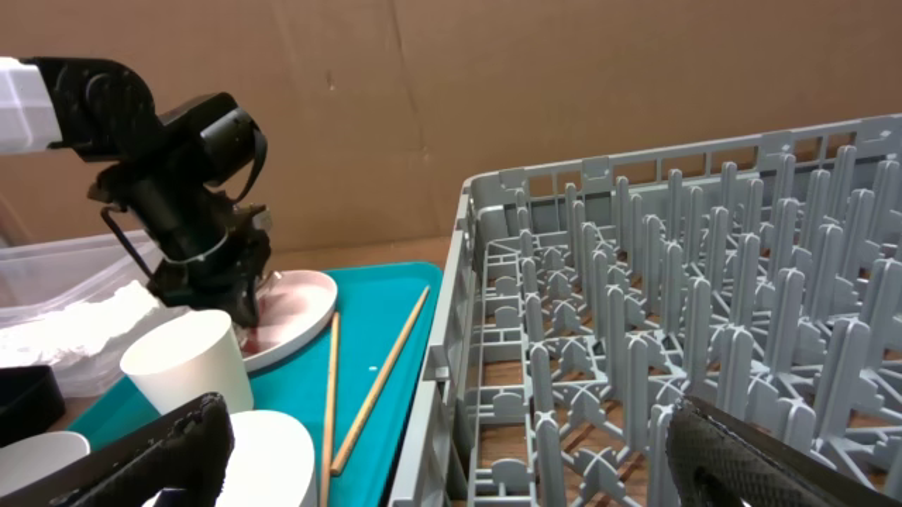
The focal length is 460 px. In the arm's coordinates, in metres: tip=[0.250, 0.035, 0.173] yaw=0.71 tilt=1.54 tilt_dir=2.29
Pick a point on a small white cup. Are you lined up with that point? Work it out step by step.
Small white cup: pixel (183, 364)
Where the gripper would land, going straight down: below the image
Gap right in the image ≈ -0.203 m
Gap up in the image ≈ 0.175 m
Image right, in the arm's axes = (cos(yaw), sin(yaw)) = (cos(0.71), sin(0.71)) = (0.758, 0.652)
Image up, in the arm's axes = (-sin(yaw), cos(yaw)) = (-0.652, 0.758)
Move = gap right · image right + gap up · image up = -0.203 · (0.758, 0.652) + 0.175 · (-0.652, 0.758) = (-0.268, 0.000) m
Goal = tip + move = (0.250, 0.035) + (-0.268, 0.000) = (-0.018, 0.035) m
Distance to move = √((-0.268)² + 0.000²) = 0.268 m
Lined up (within 0.02 m)? 0.268 ≥ 0.02, so no
